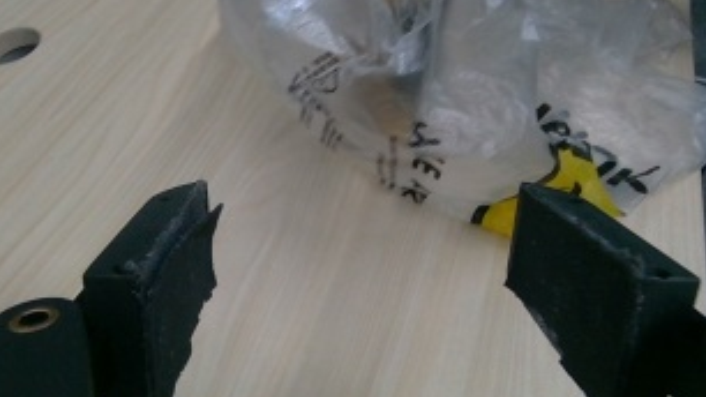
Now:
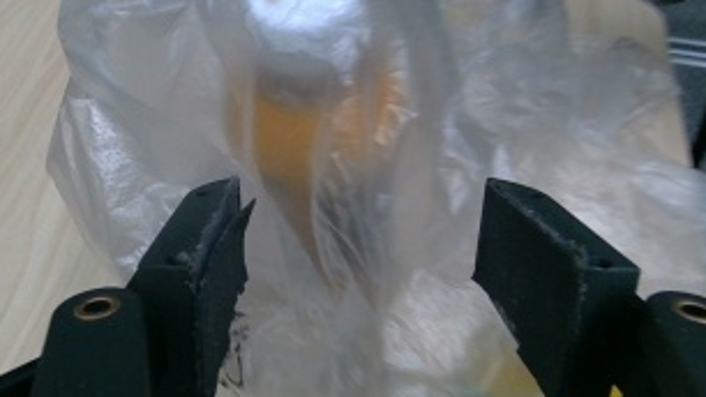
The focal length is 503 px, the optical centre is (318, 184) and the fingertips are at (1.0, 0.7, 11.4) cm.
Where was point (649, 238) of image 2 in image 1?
[650, 136]
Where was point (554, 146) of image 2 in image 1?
[578, 60]
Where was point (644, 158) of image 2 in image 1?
[653, 74]
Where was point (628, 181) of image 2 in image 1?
[638, 95]
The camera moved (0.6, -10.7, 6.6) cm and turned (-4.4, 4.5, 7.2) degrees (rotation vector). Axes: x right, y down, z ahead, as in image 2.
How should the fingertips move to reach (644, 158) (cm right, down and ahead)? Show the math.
In image 1: (653, 74)
Lens distortion: small
With the camera's turn undone = (653, 74) rotated by (4.4, -4.5, -7.2) degrees = (587, 1)
Disparity in y = 1 - 158 = -157 px
Pixels from centre = 1 - 184 = -183 px
Depth = (focal length * move down - pixels from centre * move ahead) / disparity = (503 * (-10.7) - (-183) * 6.6) / (-157) = (-5382.1 - (-1207.8)) / (-157) = -4174.3 / (-157) = 26.6 cm
Right of the camera ≈ 17.5 cm
Down from the camera ≈ -1.4 cm
From the fingertips = (right, down, depth) - fingertips = (17.5, -1.4, 26.6) - (1.0, 0.7, 11.4) = (16.5, -2.1, 15.2) cm
Would closing now pinch that exact spot? no
